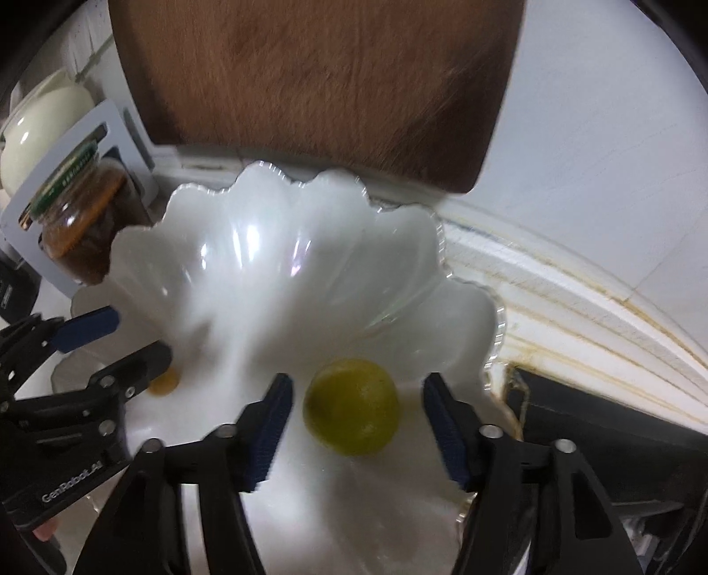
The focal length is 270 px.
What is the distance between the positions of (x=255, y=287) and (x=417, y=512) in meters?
0.175

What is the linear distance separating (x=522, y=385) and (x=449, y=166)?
146mm

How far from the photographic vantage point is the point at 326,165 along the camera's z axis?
16.8 centimetres

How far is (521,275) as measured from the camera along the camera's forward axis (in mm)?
165

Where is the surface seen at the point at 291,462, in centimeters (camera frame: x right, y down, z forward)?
(-4.0, 9.4, 13.8)

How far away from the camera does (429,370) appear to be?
14.2 centimetres

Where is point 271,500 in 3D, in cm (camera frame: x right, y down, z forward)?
(-5.2, 11.8, 12.6)

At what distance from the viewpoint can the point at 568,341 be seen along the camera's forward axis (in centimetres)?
17.2

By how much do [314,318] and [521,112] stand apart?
173mm

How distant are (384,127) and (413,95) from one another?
2.1cm

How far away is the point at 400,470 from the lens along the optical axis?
122mm

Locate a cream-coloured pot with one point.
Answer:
(44, 128)

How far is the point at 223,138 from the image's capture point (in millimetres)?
137

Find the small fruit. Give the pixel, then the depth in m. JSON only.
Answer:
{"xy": [164, 384], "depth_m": 0.147}

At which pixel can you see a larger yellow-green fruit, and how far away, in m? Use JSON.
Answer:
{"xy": [352, 407], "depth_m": 0.100}

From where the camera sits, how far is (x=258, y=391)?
0.158 metres

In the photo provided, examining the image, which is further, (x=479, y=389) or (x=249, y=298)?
(x=249, y=298)

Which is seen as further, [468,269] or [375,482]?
[468,269]

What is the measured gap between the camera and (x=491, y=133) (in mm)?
81

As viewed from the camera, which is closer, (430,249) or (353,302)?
(430,249)
